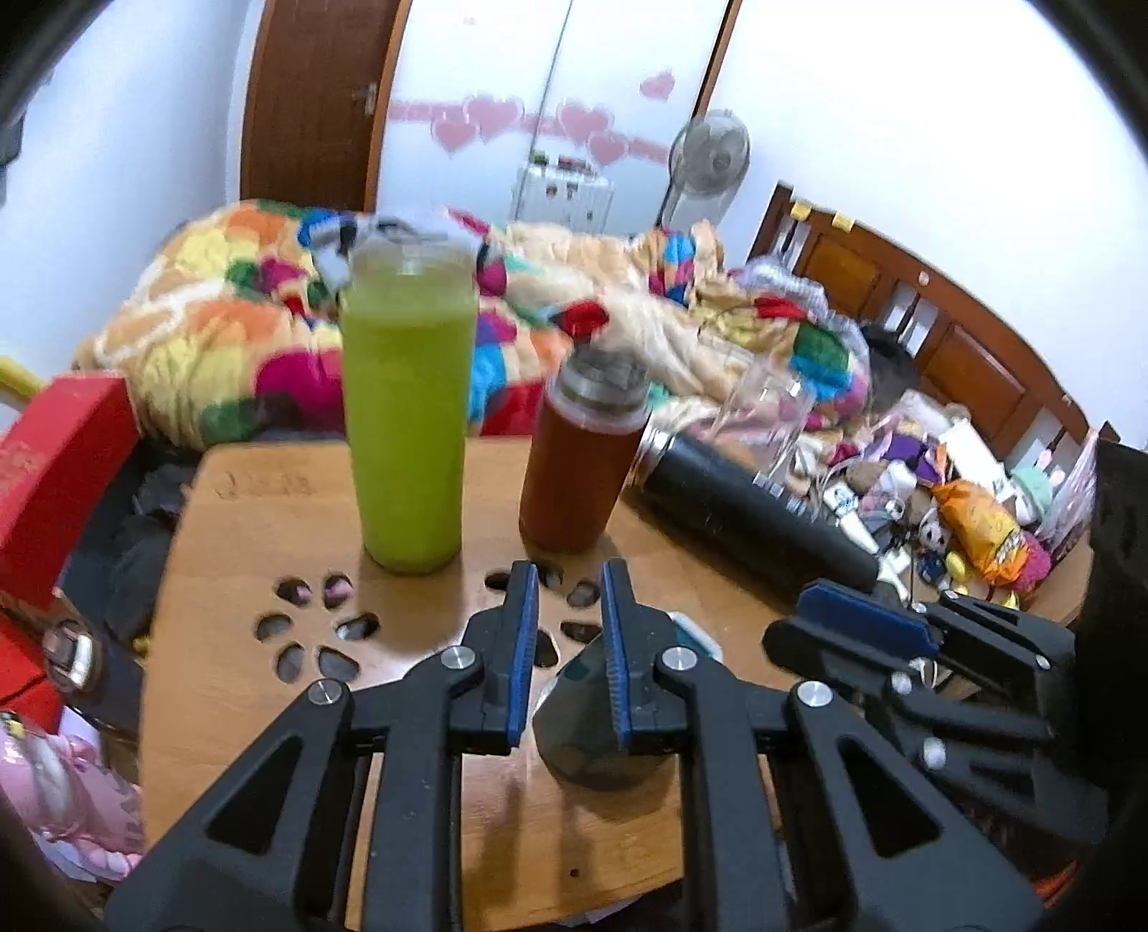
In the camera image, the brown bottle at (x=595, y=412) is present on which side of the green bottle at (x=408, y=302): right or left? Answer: right
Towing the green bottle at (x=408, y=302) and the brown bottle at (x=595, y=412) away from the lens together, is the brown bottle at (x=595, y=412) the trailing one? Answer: no
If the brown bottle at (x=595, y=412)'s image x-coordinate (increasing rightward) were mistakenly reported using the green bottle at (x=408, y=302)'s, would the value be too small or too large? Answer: too small
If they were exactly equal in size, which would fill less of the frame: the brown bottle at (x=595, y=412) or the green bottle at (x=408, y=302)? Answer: the brown bottle
